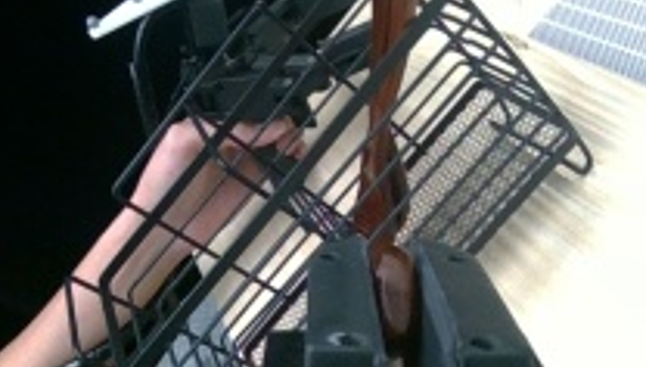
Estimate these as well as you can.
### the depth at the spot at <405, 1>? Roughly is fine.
About 24 centimeters.

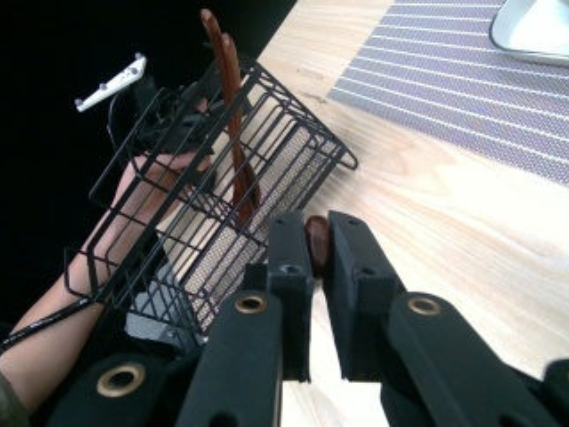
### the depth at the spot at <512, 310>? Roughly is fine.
About 21 centimeters.

